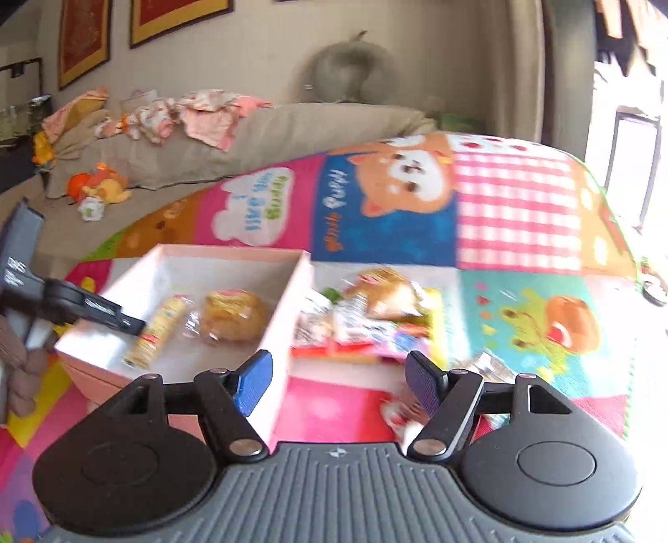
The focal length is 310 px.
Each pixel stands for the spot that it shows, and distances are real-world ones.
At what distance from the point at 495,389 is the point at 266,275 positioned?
0.942 feet

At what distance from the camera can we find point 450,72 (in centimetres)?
93.3

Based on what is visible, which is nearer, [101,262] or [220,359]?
[220,359]

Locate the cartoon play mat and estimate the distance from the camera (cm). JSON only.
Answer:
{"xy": [522, 217], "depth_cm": 37.5}

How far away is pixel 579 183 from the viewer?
359 millimetres

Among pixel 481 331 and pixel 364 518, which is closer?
pixel 364 518

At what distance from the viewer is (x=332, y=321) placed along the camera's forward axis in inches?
10.81

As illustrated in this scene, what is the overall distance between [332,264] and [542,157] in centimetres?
37.4

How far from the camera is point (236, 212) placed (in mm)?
454

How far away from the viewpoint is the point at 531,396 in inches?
2.95

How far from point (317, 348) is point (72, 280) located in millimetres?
607

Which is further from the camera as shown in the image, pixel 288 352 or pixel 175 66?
pixel 175 66

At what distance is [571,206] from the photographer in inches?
14.20

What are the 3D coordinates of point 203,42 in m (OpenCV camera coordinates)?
(-0.637, -1.118, 1.030)

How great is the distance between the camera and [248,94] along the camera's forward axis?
1123 mm

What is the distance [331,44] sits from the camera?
38.15 inches

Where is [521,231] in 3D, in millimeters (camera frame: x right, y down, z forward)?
(251, -70, 375)

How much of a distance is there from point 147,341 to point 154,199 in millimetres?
1008
